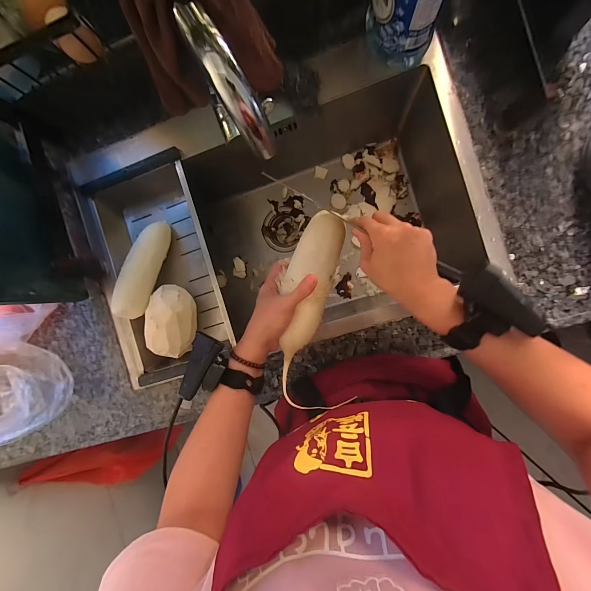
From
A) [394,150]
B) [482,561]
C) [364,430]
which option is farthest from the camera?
[394,150]

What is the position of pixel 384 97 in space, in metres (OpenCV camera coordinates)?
(0.187, -0.416, 0.597)

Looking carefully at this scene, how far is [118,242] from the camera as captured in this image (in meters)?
0.558

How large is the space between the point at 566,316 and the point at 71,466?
4.017ft

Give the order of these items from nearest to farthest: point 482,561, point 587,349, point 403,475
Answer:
point 482,561 → point 403,475 → point 587,349

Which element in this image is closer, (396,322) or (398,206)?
(396,322)

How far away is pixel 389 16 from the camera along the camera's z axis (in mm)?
365

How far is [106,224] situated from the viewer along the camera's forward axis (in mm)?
539

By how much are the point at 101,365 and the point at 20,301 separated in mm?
188

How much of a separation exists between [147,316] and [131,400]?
0.169 meters

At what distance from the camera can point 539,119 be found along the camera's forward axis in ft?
1.373

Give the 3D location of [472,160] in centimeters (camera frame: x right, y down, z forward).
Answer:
(27.0, -20.6, 43.4)

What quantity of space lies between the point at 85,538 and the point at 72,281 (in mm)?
856

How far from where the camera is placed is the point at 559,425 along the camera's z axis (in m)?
0.261

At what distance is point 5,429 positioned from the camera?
46.2 cm

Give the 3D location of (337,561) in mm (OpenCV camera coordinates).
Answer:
(24, 152, 162)

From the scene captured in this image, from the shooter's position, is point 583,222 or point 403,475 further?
point 583,222

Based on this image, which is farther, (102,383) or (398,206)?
(398,206)

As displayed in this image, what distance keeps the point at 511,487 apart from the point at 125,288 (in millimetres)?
539

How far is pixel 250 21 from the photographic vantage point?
20.3 cm

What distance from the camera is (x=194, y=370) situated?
0.327m

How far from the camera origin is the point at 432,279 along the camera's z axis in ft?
1.005

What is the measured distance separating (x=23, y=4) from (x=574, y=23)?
0.649 meters
